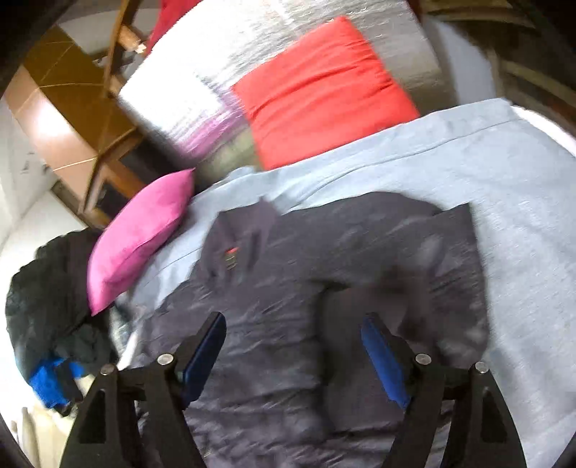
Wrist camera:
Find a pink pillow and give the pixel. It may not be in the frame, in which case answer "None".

(140,234)

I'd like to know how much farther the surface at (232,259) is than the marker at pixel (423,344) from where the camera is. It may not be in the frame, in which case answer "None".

None

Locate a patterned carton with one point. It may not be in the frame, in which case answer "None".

None

